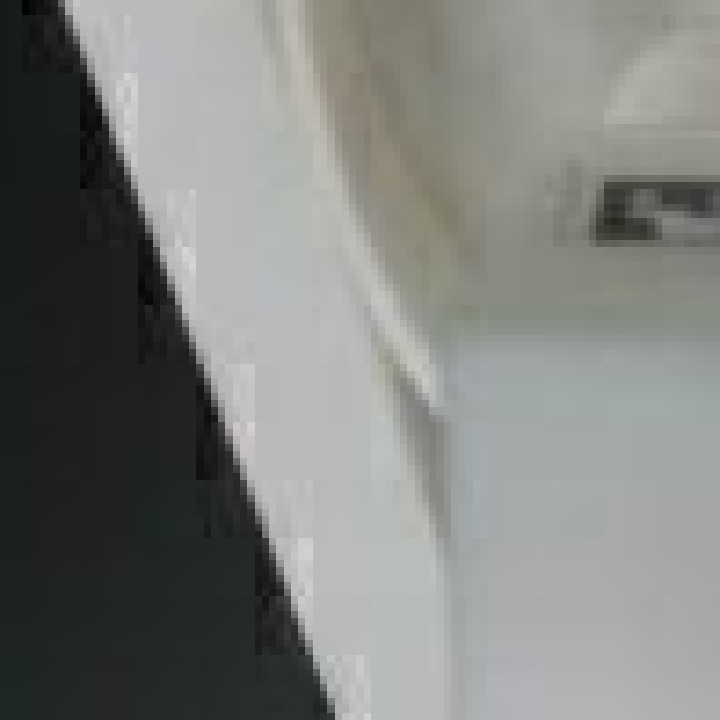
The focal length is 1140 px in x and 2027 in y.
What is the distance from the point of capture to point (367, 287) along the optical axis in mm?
139

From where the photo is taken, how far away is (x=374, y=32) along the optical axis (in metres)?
0.152

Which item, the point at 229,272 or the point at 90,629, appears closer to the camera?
the point at 229,272

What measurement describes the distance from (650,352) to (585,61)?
0.081m

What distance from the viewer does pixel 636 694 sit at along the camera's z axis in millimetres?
81

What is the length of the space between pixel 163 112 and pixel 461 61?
4.0cm

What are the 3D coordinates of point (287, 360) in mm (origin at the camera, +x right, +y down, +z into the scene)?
(-9, 0, 144)

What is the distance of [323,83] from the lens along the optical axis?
136 millimetres

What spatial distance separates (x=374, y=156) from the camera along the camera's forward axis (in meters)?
0.147

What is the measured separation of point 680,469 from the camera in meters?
0.076

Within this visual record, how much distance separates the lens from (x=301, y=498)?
5.84 inches

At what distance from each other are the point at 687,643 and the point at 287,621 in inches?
4.63

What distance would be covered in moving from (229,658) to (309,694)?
13 millimetres

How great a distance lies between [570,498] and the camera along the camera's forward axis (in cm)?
7.8

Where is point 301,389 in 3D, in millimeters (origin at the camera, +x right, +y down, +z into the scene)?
(-7, 2, 144)

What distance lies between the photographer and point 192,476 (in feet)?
0.609

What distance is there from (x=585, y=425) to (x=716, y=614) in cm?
1.2

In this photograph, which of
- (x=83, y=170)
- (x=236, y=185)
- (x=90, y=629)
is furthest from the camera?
(x=90, y=629)

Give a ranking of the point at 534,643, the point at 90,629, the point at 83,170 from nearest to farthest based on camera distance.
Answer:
the point at 534,643 < the point at 83,170 < the point at 90,629

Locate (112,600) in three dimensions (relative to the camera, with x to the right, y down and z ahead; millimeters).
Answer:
(-40, 22, 194)

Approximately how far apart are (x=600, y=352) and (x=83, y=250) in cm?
11.9

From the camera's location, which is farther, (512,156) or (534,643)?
(512,156)
